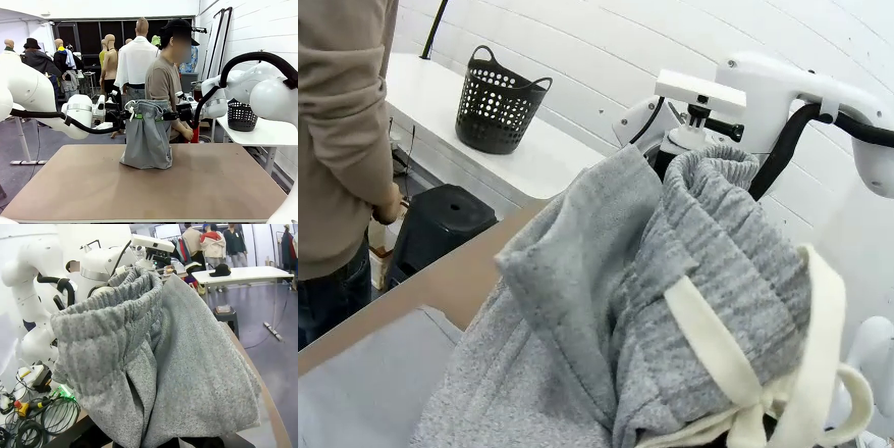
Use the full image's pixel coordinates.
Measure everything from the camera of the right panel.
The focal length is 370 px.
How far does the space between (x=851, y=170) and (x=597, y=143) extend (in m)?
1.214

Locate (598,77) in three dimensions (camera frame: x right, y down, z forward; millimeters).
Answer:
(13, -689, 1640)

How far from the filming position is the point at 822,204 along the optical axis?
4.824 feet

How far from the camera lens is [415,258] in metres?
1.168

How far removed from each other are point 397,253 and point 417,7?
5.262 feet

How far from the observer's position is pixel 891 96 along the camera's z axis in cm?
126.0

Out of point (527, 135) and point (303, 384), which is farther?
point (527, 135)

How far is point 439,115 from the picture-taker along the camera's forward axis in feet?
3.338

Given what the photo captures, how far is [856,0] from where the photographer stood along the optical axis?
3.836ft

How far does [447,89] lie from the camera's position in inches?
49.26

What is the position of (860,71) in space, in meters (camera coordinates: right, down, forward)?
(1.224, -0.704, 1.286)

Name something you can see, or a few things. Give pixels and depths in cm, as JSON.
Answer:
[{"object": "black stool", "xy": [443, 226], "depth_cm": 109.5}]

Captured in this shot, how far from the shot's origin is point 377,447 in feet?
0.907

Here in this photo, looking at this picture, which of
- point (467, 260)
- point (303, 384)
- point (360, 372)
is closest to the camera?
point (303, 384)

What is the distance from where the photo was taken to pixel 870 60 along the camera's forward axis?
1250mm

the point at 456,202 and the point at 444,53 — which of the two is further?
the point at 444,53

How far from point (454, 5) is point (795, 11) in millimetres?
1786

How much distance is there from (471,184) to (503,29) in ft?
2.939
